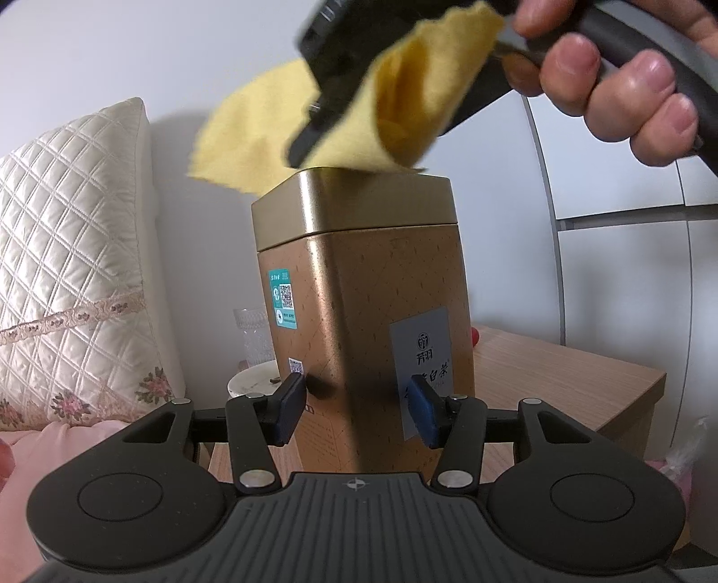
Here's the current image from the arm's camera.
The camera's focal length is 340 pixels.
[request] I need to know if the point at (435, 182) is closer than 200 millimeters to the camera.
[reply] Yes
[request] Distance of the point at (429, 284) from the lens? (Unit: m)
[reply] The point at (429, 284) sits about 0.152 meters away.
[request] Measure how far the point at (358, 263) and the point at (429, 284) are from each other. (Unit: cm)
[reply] My estimate is 3.9 centimeters.
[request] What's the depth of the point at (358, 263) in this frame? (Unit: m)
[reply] I'd say 0.131 meters.
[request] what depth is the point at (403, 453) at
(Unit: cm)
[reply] Approximately 14.6 centimeters.
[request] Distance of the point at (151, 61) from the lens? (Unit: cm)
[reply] 44.6 centimeters or so.
